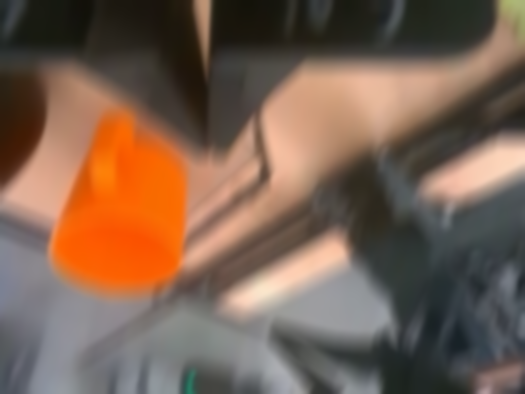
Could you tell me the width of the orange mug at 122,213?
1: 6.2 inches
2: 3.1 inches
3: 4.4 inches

2

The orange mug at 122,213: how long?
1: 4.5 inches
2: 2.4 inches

1

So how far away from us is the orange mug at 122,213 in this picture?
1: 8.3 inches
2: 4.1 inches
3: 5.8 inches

1

